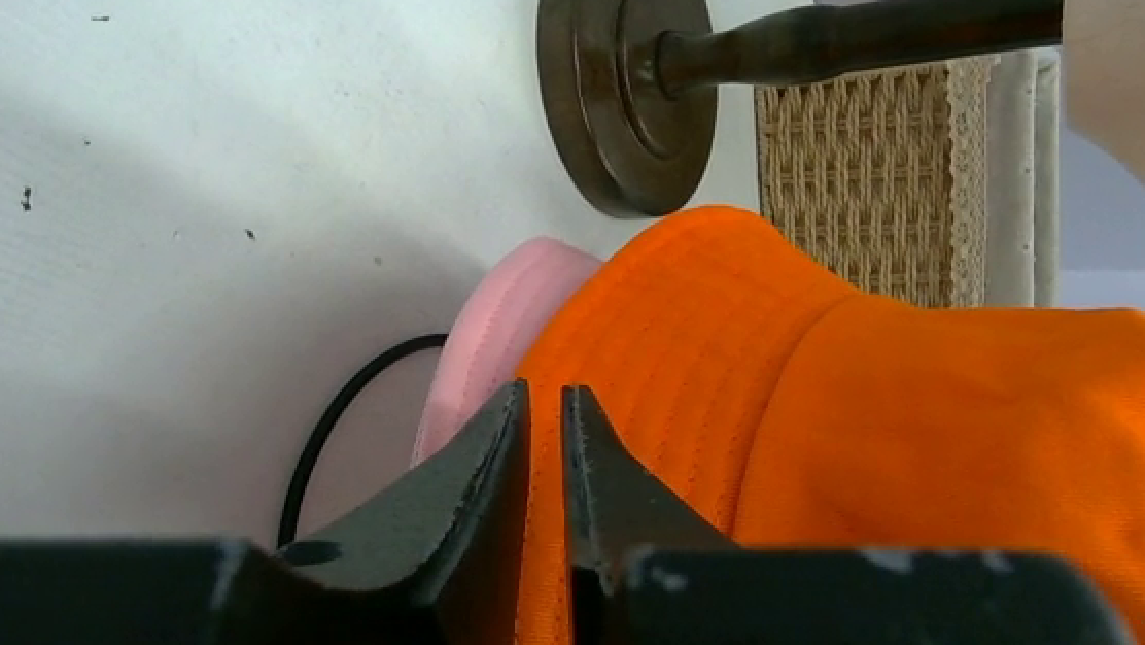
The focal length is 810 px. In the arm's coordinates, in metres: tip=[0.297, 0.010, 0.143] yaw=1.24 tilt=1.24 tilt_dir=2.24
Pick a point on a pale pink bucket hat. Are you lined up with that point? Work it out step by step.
Pale pink bucket hat: pixel (478, 371)
Spot straight below the gripper: (162, 370)
Gap right in the picture ~ 0.015 m
Gap up in the picture ~ 0.003 m
Picture right, in the arm's axes = (cos(yaw), sin(yaw)) = (cos(1.24), sin(1.24)) = (0.325, 0.946)
Picture up, in the arm's axes = (-sin(yaw), cos(yaw)) = (-0.946, 0.325)
Move = gap right * picture right + gap up * picture up = 0.015 * (0.325, 0.946) + 0.003 * (-0.946, 0.325) = (0.002, 0.015) m
Goal = tip + move = (0.297, 0.010) + (0.002, 0.015) = (0.299, 0.025) m
Length of the move = sqrt(0.002**2 + 0.015**2) = 0.015 m
Lined up (within 0.02 m)? 0.015 < 0.02, so yes
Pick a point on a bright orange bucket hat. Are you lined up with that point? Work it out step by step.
Bright orange bucket hat: pixel (816, 413)
Spot straight below the gripper: (162, 370)
Gap right in the picture ~ 0.047 m
Gap up in the picture ~ -0.005 m
Picture right, in the arm's axes = (cos(yaw), sin(yaw)) = (cos(1.24), sin(1.24)) = (0.325, 0.946)
Picture up, in the arm's axes = (-sin(yaw), cos(yaw)) = (-0.946, 0.325)
Move = gap right * picture right + gap up * picture up = 0.047 * (0.325, 0.946) + (-0.005) * (-0.946, 0.325) = (0.020, 0.043) m
Goal = tip + move = (0.297, 0.010) + (0.020, 0.043) = (0.317, 0.053) m
Length of the move = sqrt(0.020**2 + 0.043**2) = 0.047 m
Lined up (within 0.02 m)? 0.047 >= 0.02, so no
